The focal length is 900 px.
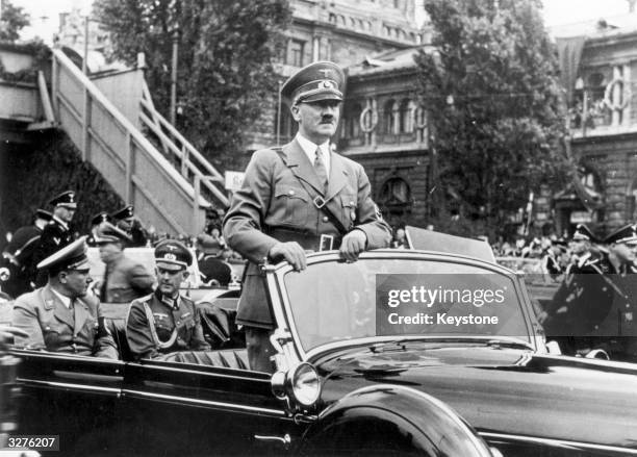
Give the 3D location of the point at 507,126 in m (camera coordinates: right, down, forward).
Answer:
(5.63, -3.04, 26.75)

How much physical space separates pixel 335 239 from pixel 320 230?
0.33 ft

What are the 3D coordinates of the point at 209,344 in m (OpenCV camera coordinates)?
(-0.72, 0.77, 5.97)

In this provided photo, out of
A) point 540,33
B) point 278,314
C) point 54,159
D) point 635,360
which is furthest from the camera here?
point 540,33

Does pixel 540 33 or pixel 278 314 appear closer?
pixel 278 314

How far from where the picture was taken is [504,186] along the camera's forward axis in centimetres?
2692

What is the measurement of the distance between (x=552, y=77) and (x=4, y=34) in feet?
50.9

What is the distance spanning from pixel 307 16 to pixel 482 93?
1091cm

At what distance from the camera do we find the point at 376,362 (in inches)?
129

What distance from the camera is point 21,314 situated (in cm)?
487

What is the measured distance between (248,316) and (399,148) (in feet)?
112

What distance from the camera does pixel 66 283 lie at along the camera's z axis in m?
5.13

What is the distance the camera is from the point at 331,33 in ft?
119

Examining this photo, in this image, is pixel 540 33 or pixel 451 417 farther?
pixel 540 33

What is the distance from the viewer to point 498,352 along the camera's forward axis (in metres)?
3.38

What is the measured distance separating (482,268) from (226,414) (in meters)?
1.26

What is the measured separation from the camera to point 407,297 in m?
3.61

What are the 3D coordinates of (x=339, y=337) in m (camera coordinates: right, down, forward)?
(0.08, 0.42, 3.46)

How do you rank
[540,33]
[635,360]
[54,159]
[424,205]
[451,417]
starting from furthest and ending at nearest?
[424,205]
[540,33]
[54,159]
[635,360]
[451,417]

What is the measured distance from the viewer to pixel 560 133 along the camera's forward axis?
27141 millimetres

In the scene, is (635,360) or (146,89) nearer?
(635,360)

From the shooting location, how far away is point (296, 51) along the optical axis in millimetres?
37812

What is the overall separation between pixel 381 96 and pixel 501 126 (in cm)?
1220
